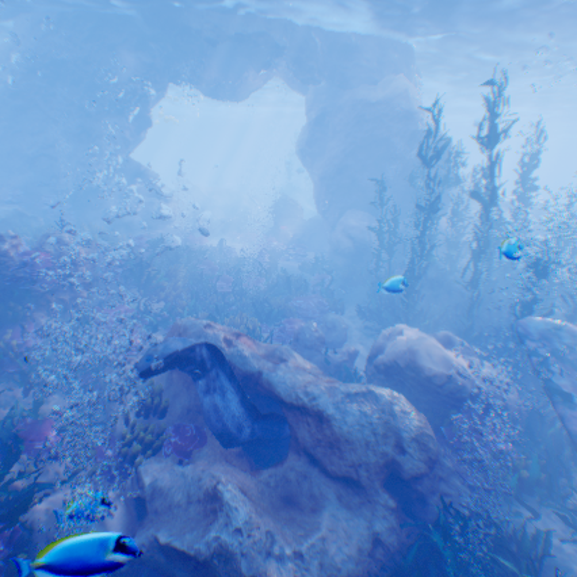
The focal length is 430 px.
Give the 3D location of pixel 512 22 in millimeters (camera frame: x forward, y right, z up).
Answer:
(20906, 10389, 12587)

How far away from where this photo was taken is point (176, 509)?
7141 millimetres

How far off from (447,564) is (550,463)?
153 inches

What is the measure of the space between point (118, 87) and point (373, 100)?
13.3 meters

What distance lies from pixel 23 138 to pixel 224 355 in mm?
21885

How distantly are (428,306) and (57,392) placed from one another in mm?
12620

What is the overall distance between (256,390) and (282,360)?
2.62 feet

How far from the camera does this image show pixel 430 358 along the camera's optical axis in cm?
1015

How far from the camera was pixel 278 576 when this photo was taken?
20.4 ft

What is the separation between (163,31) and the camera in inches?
807

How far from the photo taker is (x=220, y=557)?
6.31 m

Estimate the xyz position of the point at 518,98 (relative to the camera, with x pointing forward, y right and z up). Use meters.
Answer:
(42.50, 21.24, 18.08)

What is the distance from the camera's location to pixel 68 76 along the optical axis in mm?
21534

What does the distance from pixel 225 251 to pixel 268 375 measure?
1668 cm

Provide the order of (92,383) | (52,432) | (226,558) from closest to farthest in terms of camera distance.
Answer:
1. (226,558)
2. (52,432)
3. (92,383)

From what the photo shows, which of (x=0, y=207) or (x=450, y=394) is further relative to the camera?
(x=0, y=207)

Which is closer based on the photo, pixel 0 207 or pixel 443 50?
pixel 0 207

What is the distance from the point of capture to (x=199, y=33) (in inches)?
777

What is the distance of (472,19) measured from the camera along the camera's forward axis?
2059 centimetres

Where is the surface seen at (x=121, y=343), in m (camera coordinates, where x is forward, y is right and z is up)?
(11.37, -4.55, -1.46)

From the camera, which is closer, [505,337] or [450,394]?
[450,394]

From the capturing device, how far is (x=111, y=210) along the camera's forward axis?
2374 cm

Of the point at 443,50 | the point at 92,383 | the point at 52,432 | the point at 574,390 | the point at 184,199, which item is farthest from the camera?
the point at 184,199
